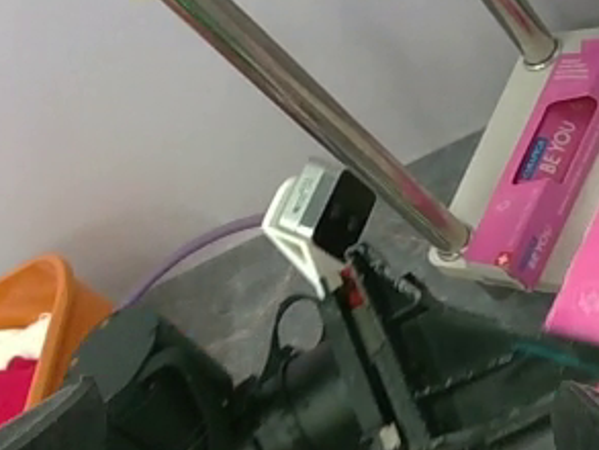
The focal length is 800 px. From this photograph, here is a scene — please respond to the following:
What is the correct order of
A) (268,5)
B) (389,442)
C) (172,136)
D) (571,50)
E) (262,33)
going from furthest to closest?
(172,136)
(268,5)
(571,50)
(262,33)
(389,442)

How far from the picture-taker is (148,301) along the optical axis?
0.920 meters

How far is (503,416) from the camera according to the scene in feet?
1.039

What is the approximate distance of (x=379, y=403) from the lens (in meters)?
0.330

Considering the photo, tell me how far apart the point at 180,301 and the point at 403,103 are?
339mm

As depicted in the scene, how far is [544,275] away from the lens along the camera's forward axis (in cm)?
48.1

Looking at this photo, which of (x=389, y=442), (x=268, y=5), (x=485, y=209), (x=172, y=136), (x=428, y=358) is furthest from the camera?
(x=172, y=136)

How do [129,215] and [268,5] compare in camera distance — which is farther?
[129,215]

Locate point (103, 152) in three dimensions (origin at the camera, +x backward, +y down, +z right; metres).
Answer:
(-0.771, -0.067, -0.184)

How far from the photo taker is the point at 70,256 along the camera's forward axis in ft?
2.980

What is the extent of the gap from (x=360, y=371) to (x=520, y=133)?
0.799ft

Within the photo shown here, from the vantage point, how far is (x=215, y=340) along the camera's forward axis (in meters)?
0.793

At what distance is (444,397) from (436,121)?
412mm

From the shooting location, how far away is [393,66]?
2.161 feet

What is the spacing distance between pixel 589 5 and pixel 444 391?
0.379m

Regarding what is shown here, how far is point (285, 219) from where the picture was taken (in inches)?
15.48

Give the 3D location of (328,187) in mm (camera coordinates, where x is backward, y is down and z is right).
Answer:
(-391, -18, 14)

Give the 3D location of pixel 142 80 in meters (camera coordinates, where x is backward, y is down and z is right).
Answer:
(-0.695, -0.120, -0.132)

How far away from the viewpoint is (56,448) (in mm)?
124

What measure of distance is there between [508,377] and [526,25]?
320 mm

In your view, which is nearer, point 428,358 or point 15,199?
point 428,358

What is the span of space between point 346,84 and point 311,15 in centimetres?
7.3
